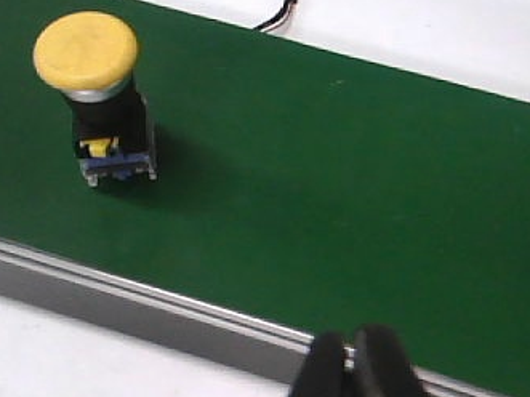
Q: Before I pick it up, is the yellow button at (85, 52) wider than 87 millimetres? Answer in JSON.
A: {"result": false}
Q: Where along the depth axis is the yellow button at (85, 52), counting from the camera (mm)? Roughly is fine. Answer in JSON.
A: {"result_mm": 285}
